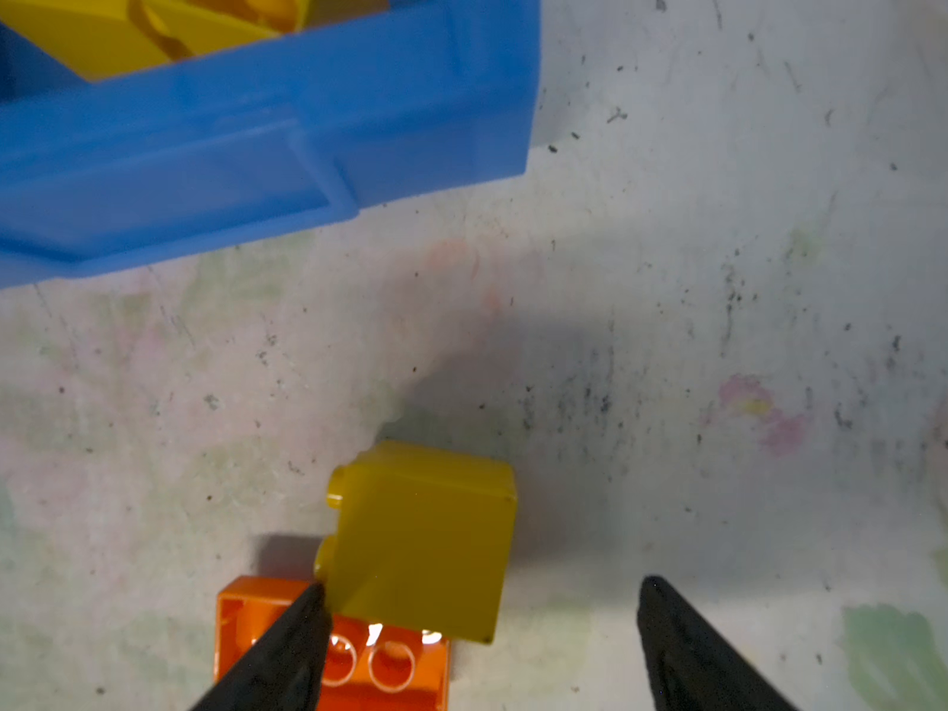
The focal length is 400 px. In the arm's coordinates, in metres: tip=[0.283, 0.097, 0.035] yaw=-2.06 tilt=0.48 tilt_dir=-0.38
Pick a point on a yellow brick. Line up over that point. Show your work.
Yellow brick: pixel (425, 541)
Where the gripper would land: (477, 595)
Gap right in the image ≈ -0.012 m
Gap up in the image ≈ 0.013 m
Image right, in the arm's axes = (cos(yaw), sin(yaw)) = (cos(-2.06), sin(-2.06)) = (-0.470, -0.883)
Image up, in the arm's axes = (-sin(yaw), cos(yaw)) = (0.883, -0.470)
Move = gap right × image right + gap up × image up = -0.012 × (-0.470, -0.883) + 0.013 × (0.883, -0.470) = (0.017, 0.004) m
Target = tip + move = (0.283, 0.097) + (0.017, 0.004) = (0.300, 0.101) m
Distance to move = √(0.017² + 0.004²) = 0.017 m
Lined up before the move (within 0.02 m)? 0.017 < 0.02, so yes
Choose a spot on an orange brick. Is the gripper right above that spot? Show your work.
Orange brick: pixel (389, 678)
Where the gripper would land: (477, 595)
Gap right in the image ≈ -0.024 m
Gap up in the image ≈ -0.029 m
Image right, in the arm's axes = (cos(yaw), sin(yaw)) = (cos(-2.06), sin(-2.06)) = (-0.470, -0.883)
Image up, in the arm's axes = (-sin(yaw), cos(yaw)) = (0.883, -0.470)
Move = gap right × image right + gap up × image up = -0.024 × (-0.470, -0.883) + (-0.029) × (0.883, -0.470) = (-0.014, 0.035) m
Target = tip + move = (0.283, 0.097) + (-0.014, 0.035) = (0.269, 0.132) m
Distance to move = √((-0.014)² + 0.035²) = 0.038 m
Lined up (within 0.02 m)? 0.038 ≥ 0.02, so no
